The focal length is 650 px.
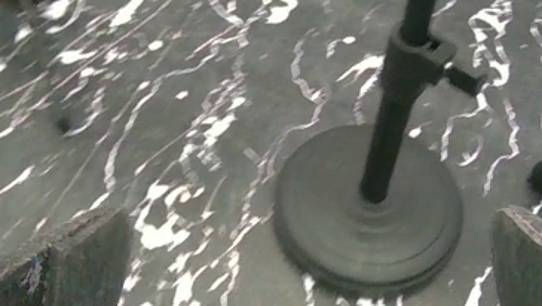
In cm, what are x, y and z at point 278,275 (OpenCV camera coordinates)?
(0.5, 6.8, 36.2)

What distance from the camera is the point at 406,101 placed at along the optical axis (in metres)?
0.284

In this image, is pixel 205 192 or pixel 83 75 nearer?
pixel 205 192

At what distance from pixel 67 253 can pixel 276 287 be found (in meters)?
0.248

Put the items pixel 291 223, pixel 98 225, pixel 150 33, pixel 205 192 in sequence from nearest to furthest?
pixel 98 225 < pixel 291 223 < pixel 205 192 < pixel 150 33

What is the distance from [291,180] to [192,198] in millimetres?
60

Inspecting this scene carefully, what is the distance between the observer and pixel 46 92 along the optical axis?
1.422ft

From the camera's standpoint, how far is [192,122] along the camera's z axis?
0.421 meters

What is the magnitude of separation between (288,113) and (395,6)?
0.132m

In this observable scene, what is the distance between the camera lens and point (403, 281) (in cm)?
34.6

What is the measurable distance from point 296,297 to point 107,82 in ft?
0.635

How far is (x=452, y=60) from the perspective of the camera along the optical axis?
0.260 m

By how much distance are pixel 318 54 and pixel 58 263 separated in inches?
14.11

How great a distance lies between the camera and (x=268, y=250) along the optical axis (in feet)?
1.220

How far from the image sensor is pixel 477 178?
1.306 ft

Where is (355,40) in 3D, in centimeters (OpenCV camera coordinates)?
(6.2, -8.1, 46.3)

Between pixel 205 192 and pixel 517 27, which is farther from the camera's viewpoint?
pixel 517 27

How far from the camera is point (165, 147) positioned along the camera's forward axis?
410 millimetres

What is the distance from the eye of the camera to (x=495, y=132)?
0.418 metres

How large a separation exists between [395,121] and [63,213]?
0.202m

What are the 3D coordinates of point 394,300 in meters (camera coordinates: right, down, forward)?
(0.069, 0.082, 0.353)

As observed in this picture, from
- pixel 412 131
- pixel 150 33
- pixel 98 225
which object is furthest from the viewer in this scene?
pixel 150 33

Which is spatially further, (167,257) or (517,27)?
(517,27)
